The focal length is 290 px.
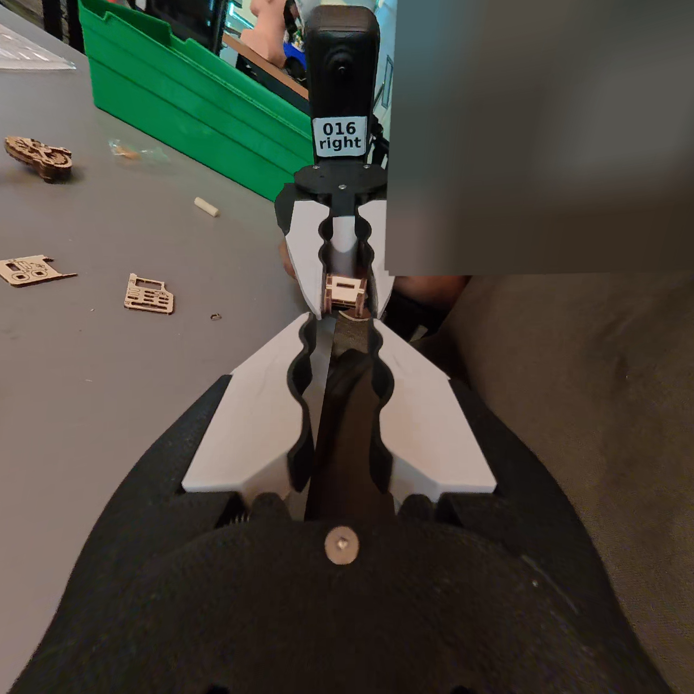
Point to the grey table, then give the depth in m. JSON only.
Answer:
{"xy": [112, 375], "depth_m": 0.165}

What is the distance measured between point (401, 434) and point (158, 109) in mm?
511

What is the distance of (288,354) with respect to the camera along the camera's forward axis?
10.5 centimetres

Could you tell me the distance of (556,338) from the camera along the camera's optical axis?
0.556 ft

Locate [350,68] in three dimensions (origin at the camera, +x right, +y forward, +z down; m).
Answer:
(0.002, 0.180, -0.172)

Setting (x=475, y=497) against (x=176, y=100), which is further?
(x=176, y=100)

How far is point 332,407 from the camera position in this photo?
231mm

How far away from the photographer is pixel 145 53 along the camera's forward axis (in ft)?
1.099

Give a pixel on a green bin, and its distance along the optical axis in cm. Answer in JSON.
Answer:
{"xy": [188, 94], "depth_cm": 36.0}

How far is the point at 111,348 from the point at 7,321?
0.048 metres

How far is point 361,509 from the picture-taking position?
0.575ft

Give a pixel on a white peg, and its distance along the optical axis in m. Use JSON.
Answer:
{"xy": [206, 206], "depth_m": 0.329}

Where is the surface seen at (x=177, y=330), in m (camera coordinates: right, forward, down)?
(-0.120, 0.206, -0.011)

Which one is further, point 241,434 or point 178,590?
point 241,434

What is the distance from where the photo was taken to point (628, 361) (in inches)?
5.44

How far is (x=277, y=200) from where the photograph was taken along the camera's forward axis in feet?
0.671

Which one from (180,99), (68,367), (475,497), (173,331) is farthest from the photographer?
(180,99)

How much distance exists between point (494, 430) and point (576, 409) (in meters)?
0.101

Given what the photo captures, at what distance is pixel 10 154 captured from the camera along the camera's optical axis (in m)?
0.229

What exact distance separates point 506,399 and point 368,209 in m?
0.149
